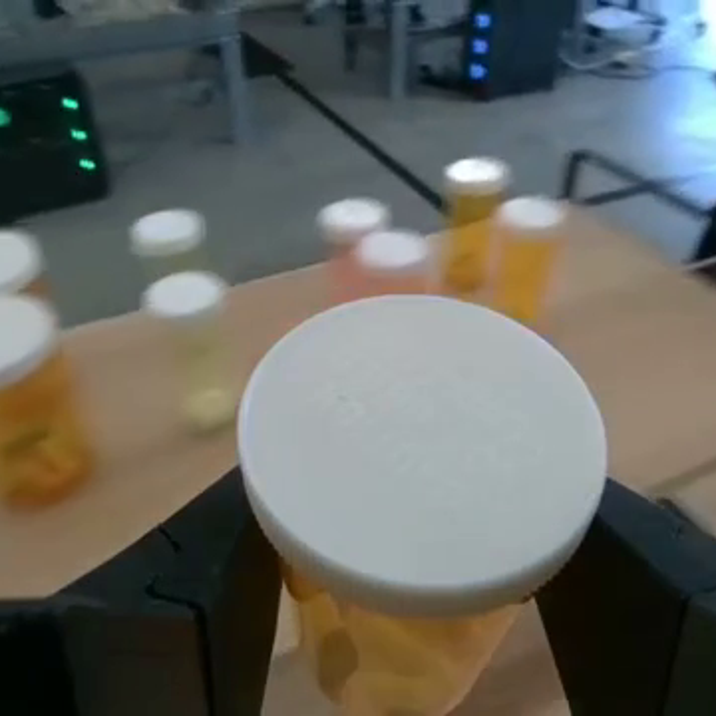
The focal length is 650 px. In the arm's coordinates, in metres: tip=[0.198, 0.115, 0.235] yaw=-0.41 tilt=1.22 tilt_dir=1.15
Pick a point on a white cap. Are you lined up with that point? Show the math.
White cap: at (420, 478)
Going straight down, the gripper lands at: (396, 476)
Error right in the picture ~ -0.002 m
Error up in the picture ~ -0.024 m
Picture right, in the arm's axes = (cos(yaw), sin(yaw)) = (cos(-0.41), sin(-0.41)) = (0.917, -0.399)
Picture up, in the arm's axes = (-sin(yaw), cos(yaw)) = (0.399, 0.917)
Move = error right * picture right + error up * picture up = -0.002 * (0.917, -0.399) + (-0.024) * (0.399, 0.917) = (-0.011, -0.021) m
Goal = tip + move = (0.198, 0.115) + (-0.011, -0.021) = (0.187, 0.094) m
Distance to move = sqrt((-0.011)**2 + (-0.021)**2) = 0.024 m
Lined up (within 0.02 m)? 0.024 >= 0.02, so no
